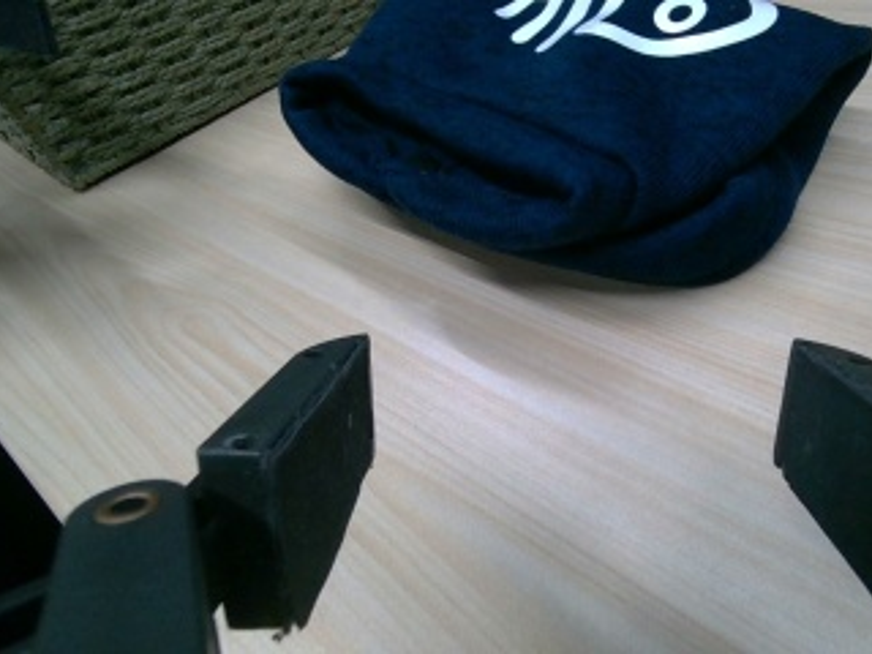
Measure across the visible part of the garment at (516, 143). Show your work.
True size ≈ 19.9 cm
Opposite edges: (301, 143), (821, 143)
Apparent size = 821 - 301 = 520 px
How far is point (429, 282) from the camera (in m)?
0.226
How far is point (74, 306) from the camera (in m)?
0.257
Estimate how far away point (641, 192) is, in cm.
17.6
